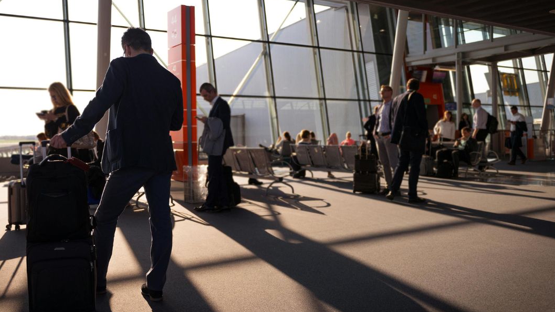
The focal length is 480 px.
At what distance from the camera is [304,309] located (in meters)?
2.79

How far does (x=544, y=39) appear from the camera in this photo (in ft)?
50.1

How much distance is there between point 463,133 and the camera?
444 inches

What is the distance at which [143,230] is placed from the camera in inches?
203

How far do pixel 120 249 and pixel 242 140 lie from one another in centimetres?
1236

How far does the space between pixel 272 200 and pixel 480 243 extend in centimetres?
373

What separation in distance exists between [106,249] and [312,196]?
17.9ft

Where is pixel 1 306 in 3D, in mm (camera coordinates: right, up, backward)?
(-1631, -889, -2805)

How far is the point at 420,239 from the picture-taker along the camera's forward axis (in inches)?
184

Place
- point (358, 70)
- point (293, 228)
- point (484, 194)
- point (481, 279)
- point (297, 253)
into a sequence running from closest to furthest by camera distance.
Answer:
point (481, 279) → point (297, 253) → point (293, 228) → point (484, 194) → point (358, 70)

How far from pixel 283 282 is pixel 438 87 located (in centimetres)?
1983

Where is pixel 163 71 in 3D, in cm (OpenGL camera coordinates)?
(-69, 51, -290)

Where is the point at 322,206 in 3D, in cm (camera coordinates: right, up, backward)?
(64, -72, -694)

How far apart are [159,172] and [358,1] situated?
234 inches

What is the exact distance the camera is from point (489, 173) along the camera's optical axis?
11880mm

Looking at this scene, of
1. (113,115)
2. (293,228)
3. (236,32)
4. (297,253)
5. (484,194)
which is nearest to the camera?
(113,115)

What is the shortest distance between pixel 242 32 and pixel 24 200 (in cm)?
1188

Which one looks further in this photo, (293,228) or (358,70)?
(358,70)

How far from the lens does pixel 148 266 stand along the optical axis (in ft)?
12.2

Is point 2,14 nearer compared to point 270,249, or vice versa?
point 270,249

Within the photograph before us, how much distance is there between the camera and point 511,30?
53.1ft

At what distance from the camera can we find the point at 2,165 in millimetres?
12687

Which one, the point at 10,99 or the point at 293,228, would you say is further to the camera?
the point at 10,99
